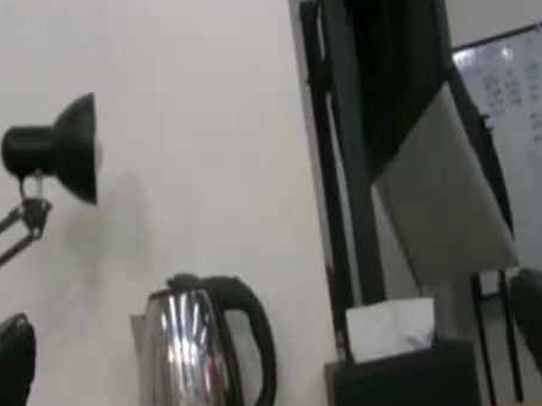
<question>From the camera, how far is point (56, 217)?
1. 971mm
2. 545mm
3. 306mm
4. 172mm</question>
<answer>1</answer>
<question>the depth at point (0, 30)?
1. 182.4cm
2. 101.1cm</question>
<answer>2</answer>
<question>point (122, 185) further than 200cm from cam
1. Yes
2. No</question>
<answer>2</answer>
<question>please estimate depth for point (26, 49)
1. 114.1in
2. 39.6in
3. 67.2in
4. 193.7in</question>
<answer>2</answer>
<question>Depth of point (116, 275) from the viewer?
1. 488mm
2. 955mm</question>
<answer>2</answer>
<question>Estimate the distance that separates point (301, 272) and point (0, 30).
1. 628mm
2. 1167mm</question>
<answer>1</answer>
